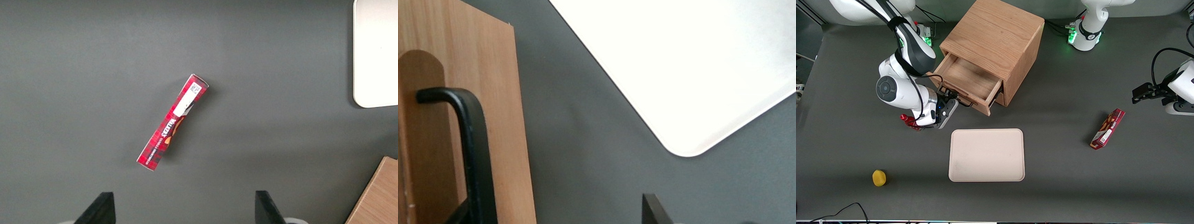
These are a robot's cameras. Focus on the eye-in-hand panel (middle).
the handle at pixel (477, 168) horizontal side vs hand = left
